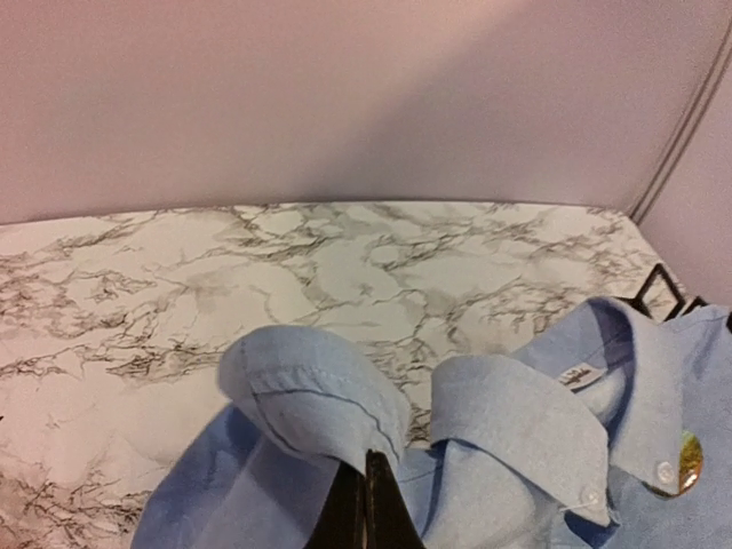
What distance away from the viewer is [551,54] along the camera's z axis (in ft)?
1.296

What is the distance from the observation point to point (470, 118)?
1.454 feet

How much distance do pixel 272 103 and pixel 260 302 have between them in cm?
20.3

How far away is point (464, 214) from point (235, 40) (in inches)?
14.14

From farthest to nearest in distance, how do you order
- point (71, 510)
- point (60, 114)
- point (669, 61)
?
1. point (669, 61)
2. point (60, 114)
3. point (71, 510)

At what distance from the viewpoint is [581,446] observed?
0.130 meters

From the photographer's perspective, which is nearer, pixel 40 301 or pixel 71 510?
pixel 71 510

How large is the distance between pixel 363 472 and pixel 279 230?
36.7 centimetres

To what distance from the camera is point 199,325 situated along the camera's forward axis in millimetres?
320

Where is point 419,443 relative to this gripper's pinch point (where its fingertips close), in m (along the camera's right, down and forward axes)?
(0.043, 0.083, 0.189)

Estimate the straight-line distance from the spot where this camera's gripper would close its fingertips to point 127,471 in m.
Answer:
0.230

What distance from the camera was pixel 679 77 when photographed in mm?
450

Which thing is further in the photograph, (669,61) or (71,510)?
(669,61)

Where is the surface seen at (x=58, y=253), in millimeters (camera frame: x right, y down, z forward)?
(-335, -18, 340)

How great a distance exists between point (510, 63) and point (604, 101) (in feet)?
0.629

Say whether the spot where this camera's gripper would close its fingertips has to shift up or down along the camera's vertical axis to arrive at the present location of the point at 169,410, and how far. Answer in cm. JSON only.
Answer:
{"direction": "down", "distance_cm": 5.5}

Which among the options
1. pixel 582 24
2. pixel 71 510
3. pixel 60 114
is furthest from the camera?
pixel 582 24

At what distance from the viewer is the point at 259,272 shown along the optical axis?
1.233 feet

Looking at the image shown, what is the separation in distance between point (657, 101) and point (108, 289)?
0.810 meters

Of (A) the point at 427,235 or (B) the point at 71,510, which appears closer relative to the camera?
(B) the point at 71,510

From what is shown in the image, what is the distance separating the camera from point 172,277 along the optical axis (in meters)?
0.351

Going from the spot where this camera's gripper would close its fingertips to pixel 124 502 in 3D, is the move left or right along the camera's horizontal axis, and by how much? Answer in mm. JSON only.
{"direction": "left", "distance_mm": 166}

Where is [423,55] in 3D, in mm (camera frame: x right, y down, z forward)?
(65, -229, 372)

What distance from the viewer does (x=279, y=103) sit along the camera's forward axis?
374 mm

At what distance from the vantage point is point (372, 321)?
359mm

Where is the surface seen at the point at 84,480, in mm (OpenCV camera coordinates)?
(-201, 152, 202)

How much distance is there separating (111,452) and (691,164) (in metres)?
0.918
